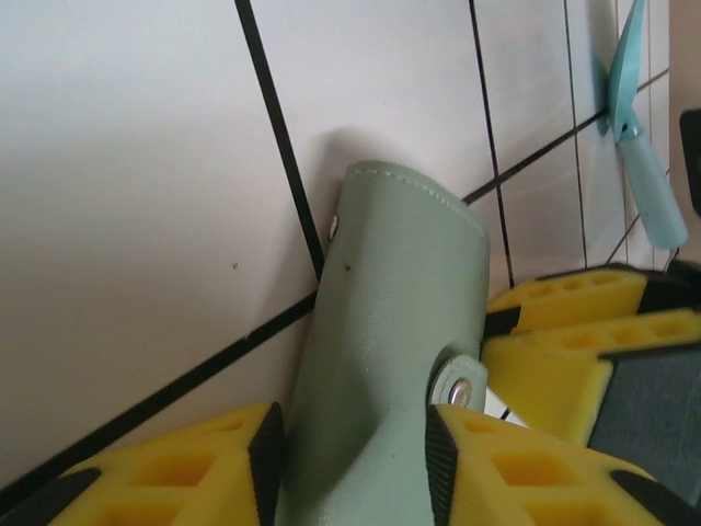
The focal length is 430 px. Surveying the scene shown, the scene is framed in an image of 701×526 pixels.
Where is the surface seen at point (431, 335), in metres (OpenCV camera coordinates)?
(0.021, 0.018, 0.111)

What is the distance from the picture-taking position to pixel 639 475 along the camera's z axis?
0.062 m

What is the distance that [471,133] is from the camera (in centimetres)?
15.8

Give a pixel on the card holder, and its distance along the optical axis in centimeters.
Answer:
(383,330), 9.8 centimeters

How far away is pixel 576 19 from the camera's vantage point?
231 millimetres

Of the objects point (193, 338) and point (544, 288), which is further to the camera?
point (544, 288)

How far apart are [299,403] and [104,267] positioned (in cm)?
4.8

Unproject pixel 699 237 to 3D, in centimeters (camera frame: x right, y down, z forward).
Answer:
(41.7, -3.4, 50.9)

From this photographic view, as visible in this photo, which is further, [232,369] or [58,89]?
[232,369]

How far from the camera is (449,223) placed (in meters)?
0.115

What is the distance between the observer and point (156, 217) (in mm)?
79

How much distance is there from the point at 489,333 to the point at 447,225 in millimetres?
66

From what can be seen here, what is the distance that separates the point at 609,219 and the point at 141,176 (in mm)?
312

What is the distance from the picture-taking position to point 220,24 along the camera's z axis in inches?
3.38

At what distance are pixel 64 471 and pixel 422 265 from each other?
8.2 centimetres

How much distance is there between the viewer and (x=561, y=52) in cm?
21.8

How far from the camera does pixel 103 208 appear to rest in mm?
73

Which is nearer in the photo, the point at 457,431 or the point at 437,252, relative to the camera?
the point at 457,431
